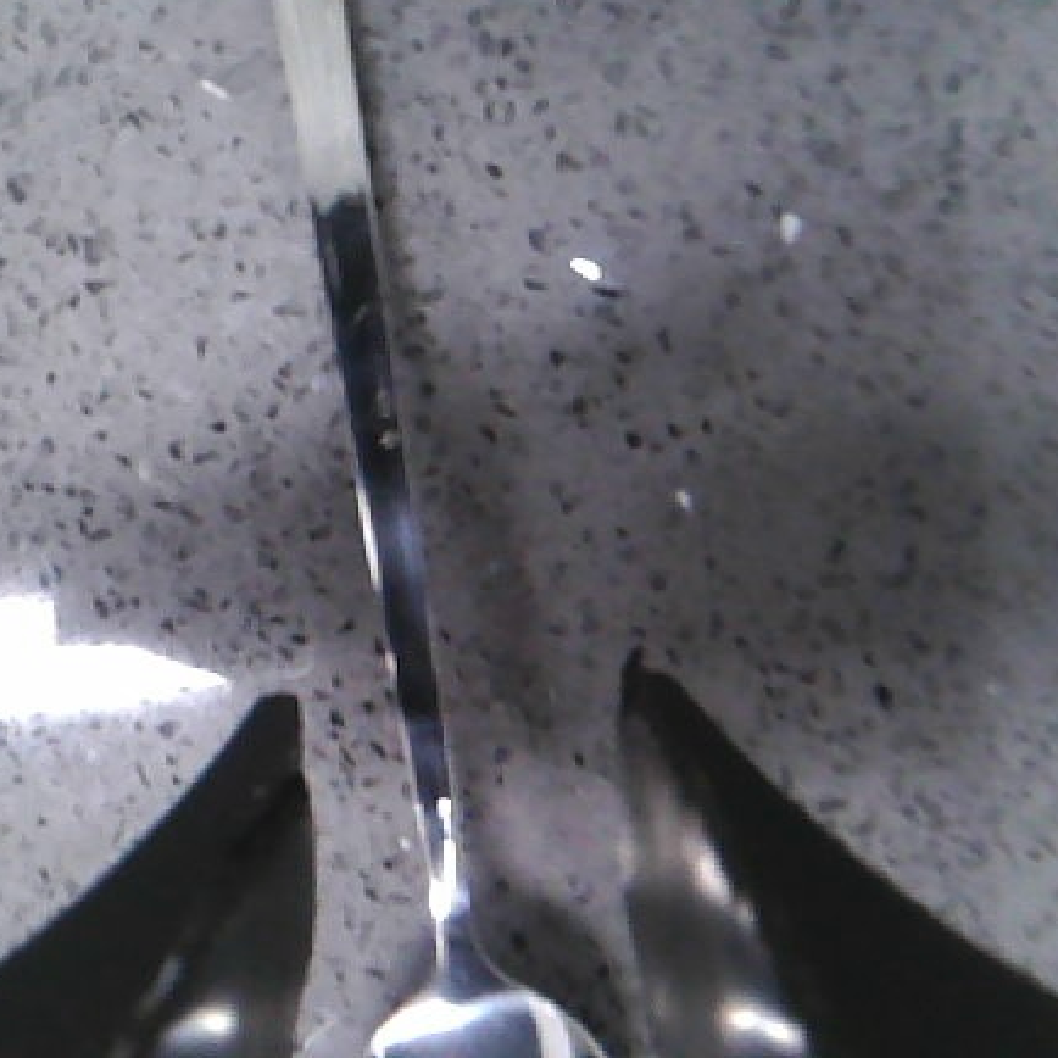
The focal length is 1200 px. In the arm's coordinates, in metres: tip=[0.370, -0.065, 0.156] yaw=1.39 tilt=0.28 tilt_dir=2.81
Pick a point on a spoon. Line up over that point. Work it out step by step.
Spoon: pixel (469, 1010)
Spot straight below the gripper: (457, 662)
Offset right in the image ~ 0.001 m
Offset up in the image ~ -0.048 m
Image right, in the arm's axes = (cos(yaw), sin(yaw)) = (cos(1.39), sin(1.39)) = (0.180, 0.984)
Image up, in the arm's axes = (-sin(yaw), cos(yaw)) = (-0.984, 0.180)
Move = offset right * image right + offset up * image up = 0.001 * (0.180, 0.984) + (-0.048) * (-0.984, 0.180) = (0.047, -0.008) m
New position = tip + move = (0.370, -0.065) + (0.047, -0.008) = (0.417, -0.073) m
Length of the move = sqrt(0.047**2 + (-0.008)**2) = 0.048 m
Lined up before the move (within 0.02 m)? 0.048 >= 0.02, so no
